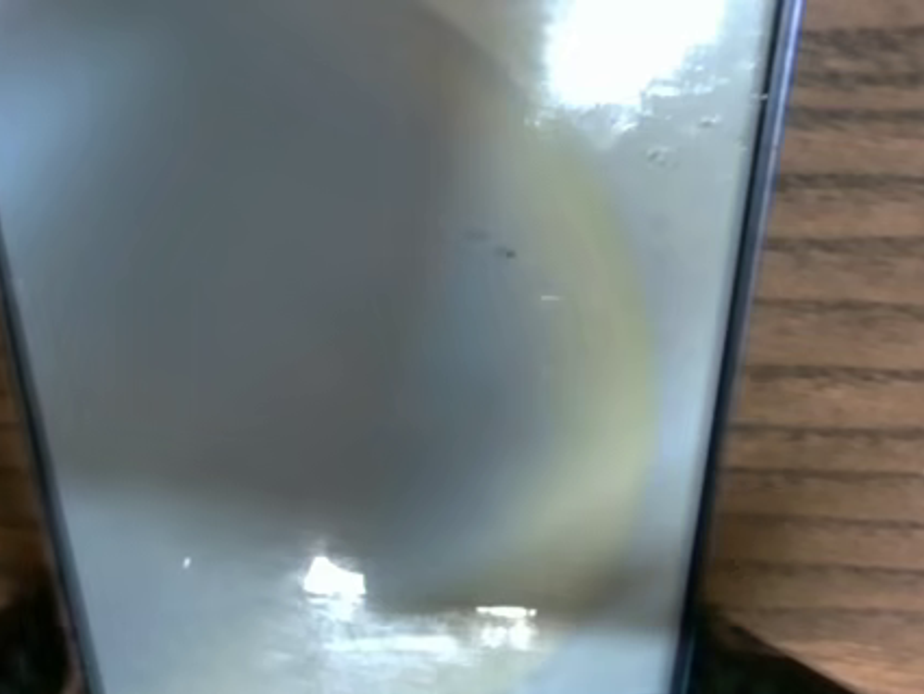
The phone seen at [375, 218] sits 6 cm from the gripper's fingertips.
